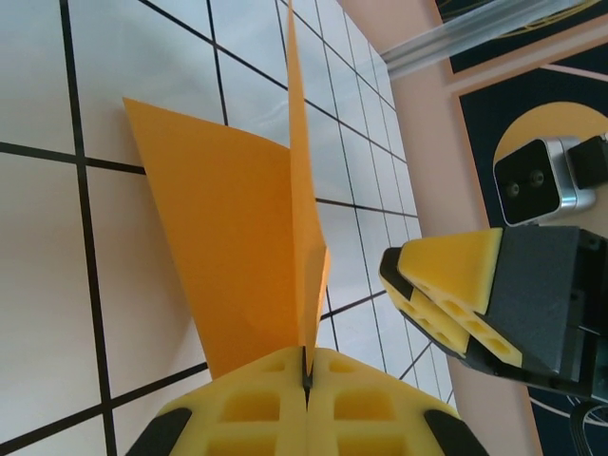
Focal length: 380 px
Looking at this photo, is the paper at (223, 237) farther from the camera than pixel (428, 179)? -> No
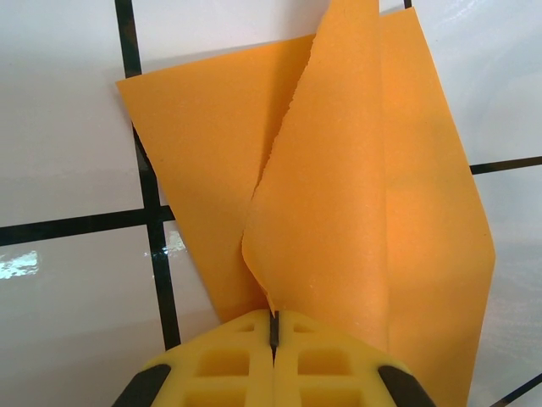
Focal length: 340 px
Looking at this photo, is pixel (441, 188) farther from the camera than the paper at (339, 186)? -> Yes
